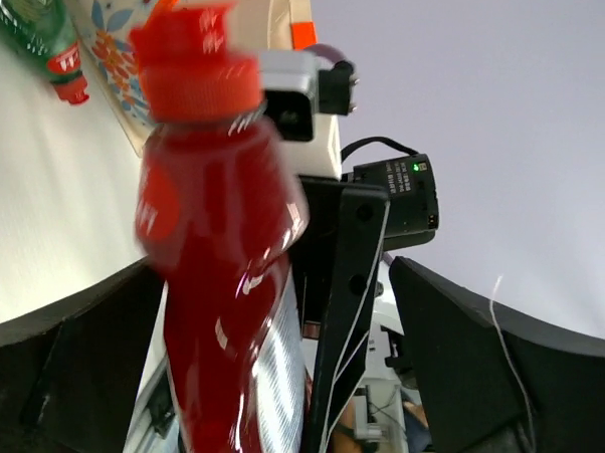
- How far do the fingertips need to slide left or right to match up with the red cap at (69, 91)? (in centimeters) Answer in JSON. Use signs: + is right.
- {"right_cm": -20.5}
- Left or right: where is the bottle at (20, 1) relative to the jaws? Answer in JSON.
- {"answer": "left"}
- Relative to the gripper, is the canvas bag at (108, 1) on the left? Answer in JSON.
- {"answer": true}
- If we only count the gripper's forward direction, how far is the bottle at (20, 1) from the fingertips? (in centimeters) Answer in JSON.
- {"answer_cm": 23.5}
- how far ahead of the gripper tips is the red cap at (69, 91) along its axis
(in centimeters) Answer in JSON.
- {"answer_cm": 24.7}
